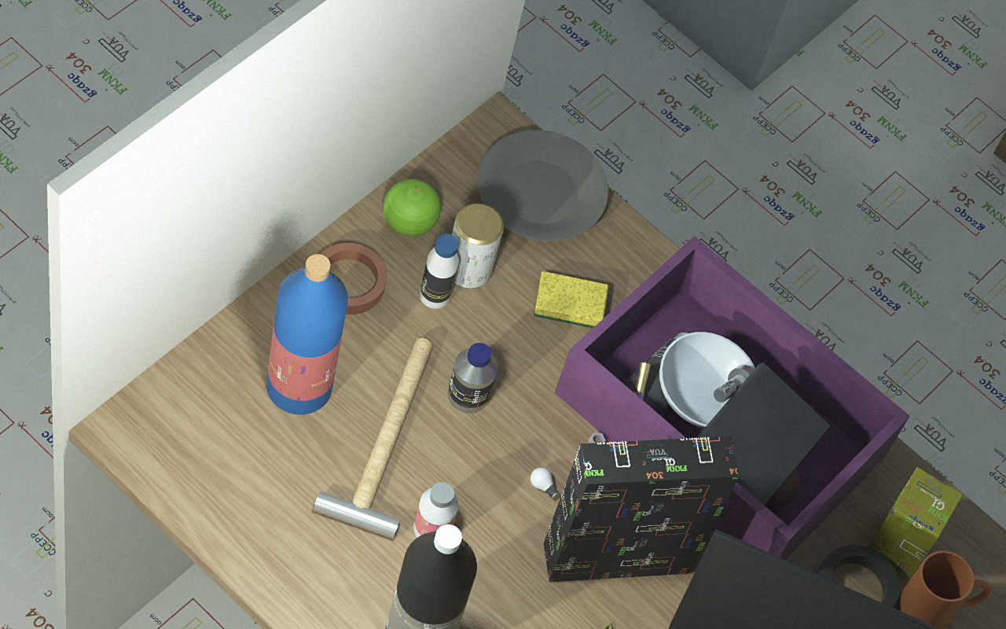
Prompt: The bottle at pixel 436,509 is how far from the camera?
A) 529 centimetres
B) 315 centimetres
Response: B

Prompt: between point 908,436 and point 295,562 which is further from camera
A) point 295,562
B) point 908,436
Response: B

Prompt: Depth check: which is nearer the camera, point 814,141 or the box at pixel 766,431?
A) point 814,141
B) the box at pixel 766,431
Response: B

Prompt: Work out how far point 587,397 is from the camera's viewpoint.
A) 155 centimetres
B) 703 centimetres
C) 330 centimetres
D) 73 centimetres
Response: C

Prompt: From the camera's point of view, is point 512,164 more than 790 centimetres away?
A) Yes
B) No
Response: B

